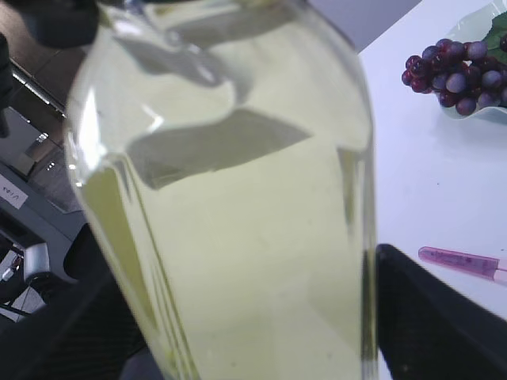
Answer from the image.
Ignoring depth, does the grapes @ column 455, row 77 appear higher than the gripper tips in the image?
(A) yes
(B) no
(A) yes
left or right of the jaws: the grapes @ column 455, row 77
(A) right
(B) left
(A) right
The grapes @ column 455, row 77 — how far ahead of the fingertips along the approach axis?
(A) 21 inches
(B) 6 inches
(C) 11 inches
(C) 11 inches
